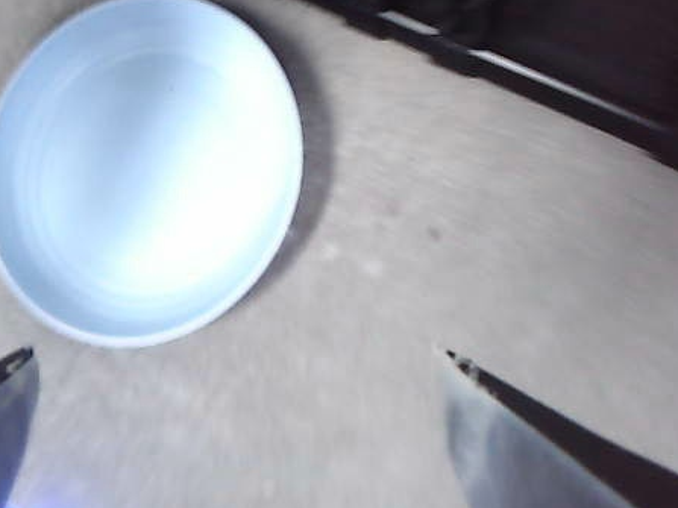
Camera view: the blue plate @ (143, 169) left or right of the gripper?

left

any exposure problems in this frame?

Yes, part of the dish's inside is washed out to white by bright light.

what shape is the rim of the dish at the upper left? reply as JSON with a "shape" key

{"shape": "round"}

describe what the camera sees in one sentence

A pale blue, empty bowl or plate sits on a light greyish surface, with gripper fingertips at the lower edges and a dark object along the upper right.

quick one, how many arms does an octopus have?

An octopus has eight arms.

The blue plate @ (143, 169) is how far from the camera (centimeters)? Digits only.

40.8

